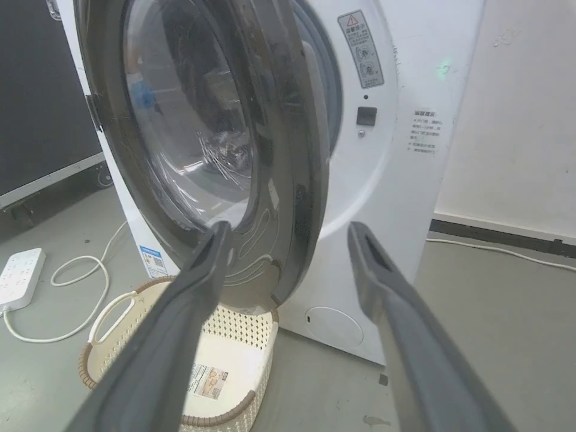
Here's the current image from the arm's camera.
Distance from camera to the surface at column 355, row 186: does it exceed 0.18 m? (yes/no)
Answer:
Yes.
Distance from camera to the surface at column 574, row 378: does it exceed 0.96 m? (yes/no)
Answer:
No.
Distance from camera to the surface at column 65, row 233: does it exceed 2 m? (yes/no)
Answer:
No.
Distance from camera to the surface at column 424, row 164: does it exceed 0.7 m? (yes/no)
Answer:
No.
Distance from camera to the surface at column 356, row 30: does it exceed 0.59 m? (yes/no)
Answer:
No.
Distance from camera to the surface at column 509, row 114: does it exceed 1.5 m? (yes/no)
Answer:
No.
